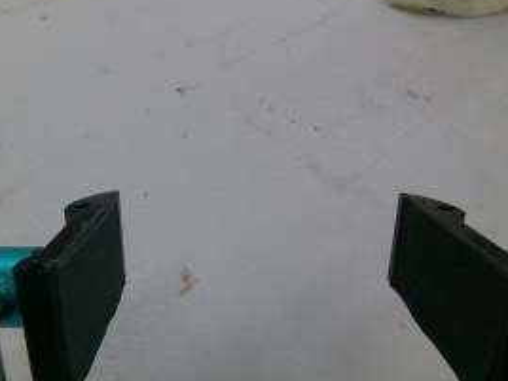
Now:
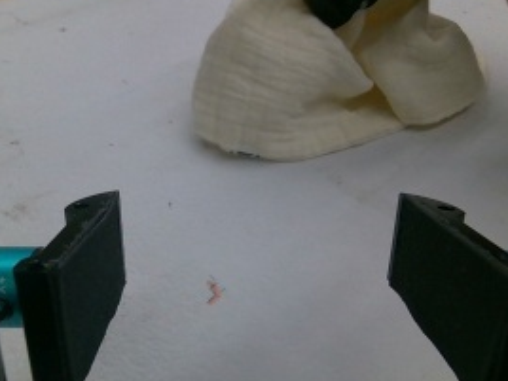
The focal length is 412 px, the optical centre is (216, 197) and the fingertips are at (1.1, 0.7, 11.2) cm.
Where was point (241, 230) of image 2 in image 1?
[217, 220]
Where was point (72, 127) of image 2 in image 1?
[50, 118]
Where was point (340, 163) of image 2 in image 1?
[319, 151]
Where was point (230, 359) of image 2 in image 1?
[201, 351]
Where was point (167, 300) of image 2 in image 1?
[139, 292]
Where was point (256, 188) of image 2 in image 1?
[234, 178]
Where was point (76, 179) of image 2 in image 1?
[53, 170]
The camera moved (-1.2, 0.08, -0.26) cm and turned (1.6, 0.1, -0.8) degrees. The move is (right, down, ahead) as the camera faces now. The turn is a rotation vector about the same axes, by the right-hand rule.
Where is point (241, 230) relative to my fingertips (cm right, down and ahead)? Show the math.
Match in image 1: (217, 220)
Lens distortion: small
With the camera's turn undone = (217, 220) rotated by (-1.6, -0.1, 0.8) degrees = (216, 232)
Disparity in x = 216 - 241 = -25 px
Pixels from centre = 216 - 216 = 0 px
Depth = (focal length × move right - pixels from centre × move ahead) / disparity = (412 × (-1.2) - 0 × (-0.26)) / (-25) = (-494.4 - 0) / (-25) = -494.4 / (-25) = 19.8 cm
Right of the camera = (x - centre x) × depth / focal length = (241 - 216) × 19.8 / 412 = 1.2 cm
Down from the camera = (y - centre y) × depth / focal length = (230 - 197) × 19.8 / 412 = 1.6 cm
From the fingertips = (right, down, depth) - fingertips = (1.2, 1.6, 19.8) - (1.1, 0.7, 11.2) = (0.1, 0.9, 8.6) cm
Would closing now pinch that exact spot? no
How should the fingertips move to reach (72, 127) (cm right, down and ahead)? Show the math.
Match in image 1: (50, 118)
Lens distortion: small
With the camera's turn undone = (50, 118) rotated by (-1.6, -0.1, 0.8) degrees = (51, 128)
Disparity in x = 51 - 72 = -21 px
Pixels from centre = 51 - 216 = -165 px
Depth = (focal length × move right - pixels from centre × move ahead) / disparity = (412 × (-1.2) - (-165) × (-0.26)) / (-21) = (-494.4 - 42.9) / (-21) = -537.3 / (-21) = 25.6 cm
Right of the camera = (x - centre x) × depth / focal length = (72 - 216) × 25.6 / 412 = -8.9 cm
Down from the camera = (y - centre y) × depth / focal length = (127 - 197) × 25.6 / 412 = -4.3 cm
From the fingertips = (right, down, depth) - fingertips = (-8.9, -4.3, 25.6) - (1.1, 0.7, 11.2) = (-10.0, -5.0, 14.4) cm
Would closing now pinch that exact spot? no
